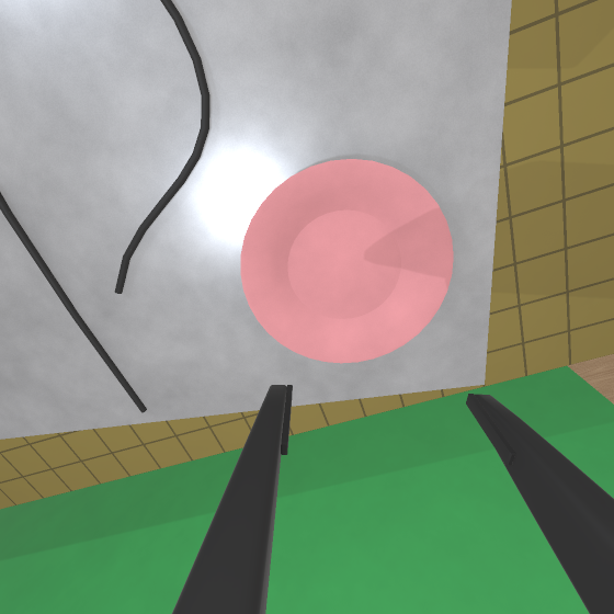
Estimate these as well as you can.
Q1. From the camera, how far is the plate at (347,261) in millimeters? Leave out the unit.
A1. 274

Q2. What's the depth of the surface at (593,3) in this frame in millimeters? Leave out the unit.
A2. 210

Q3. How far is the surface at (355,317) from me, looking through this camera in millimeters? Leave out the unit.
A3. 294

Q4. I want the one farther from the camera, the surface at (511,348) or the surface at (290,26).
A4. surface at (511,348)

Q5. What's the depth to the surface at (137,348) in millimeters? Leave out the unit.
A5. 315

Q6. distance the plate at (347,261) and the surface at (71,27)
In millimeters, please. Leave out the unit.
A6. 239

